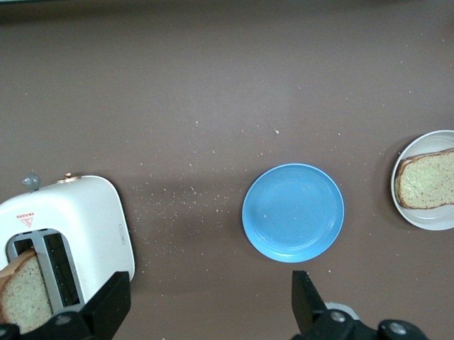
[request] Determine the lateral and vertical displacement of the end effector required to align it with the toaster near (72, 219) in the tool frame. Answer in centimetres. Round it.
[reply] left by 21 / down by 2
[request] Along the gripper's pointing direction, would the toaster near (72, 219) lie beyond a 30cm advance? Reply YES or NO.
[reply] NO.
